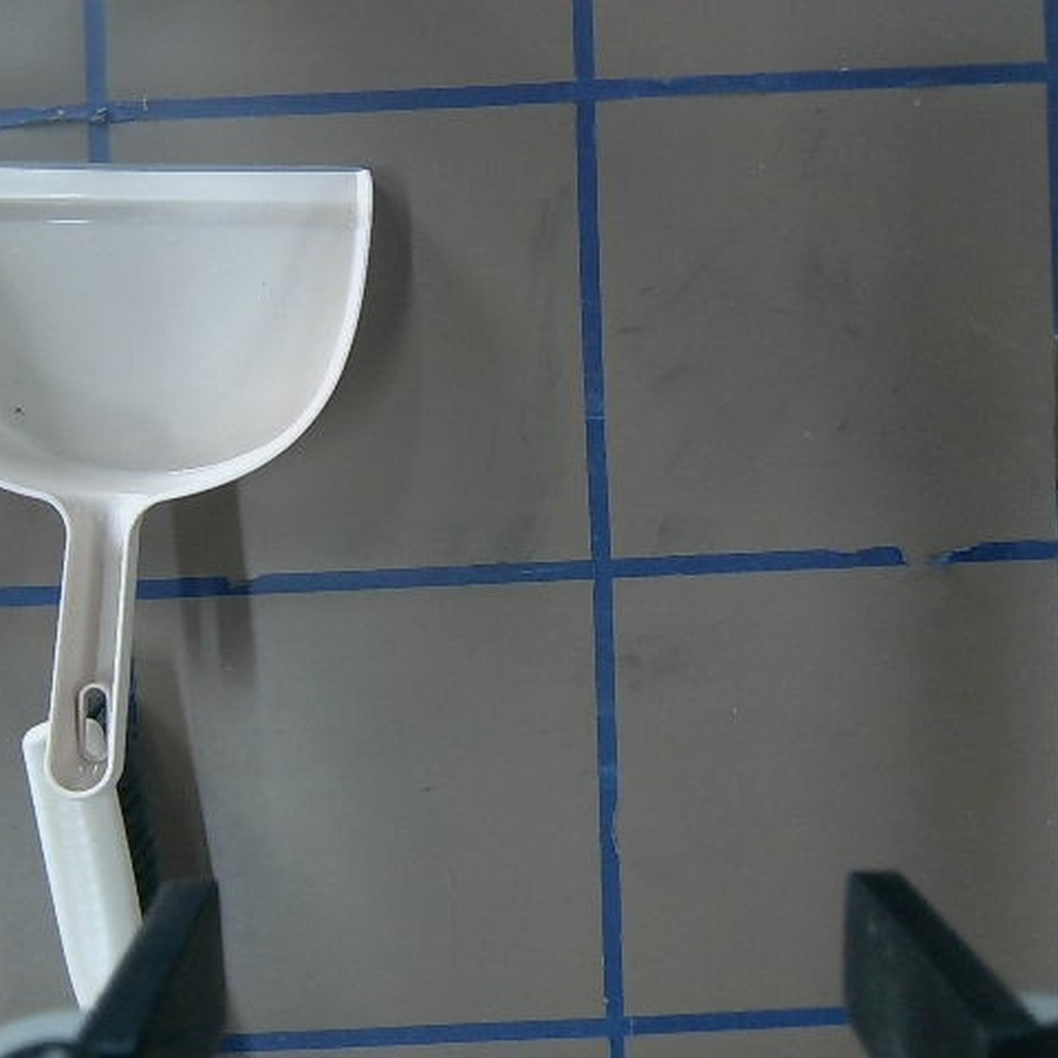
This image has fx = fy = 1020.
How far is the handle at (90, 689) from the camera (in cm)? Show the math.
Actual size ~ 12.5 cm
Opposite edges: (85, 795), (101, 504)
Size in the image = sqrt((101 - 85)**2 + (795 - 504)**2) = 291 px
Distance = focal length * actual size / size in the image = 1020 * 12.5 / 291 = 43.8 cm
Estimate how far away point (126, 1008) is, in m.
0.11
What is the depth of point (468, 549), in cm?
51.6
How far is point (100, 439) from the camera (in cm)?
51.2
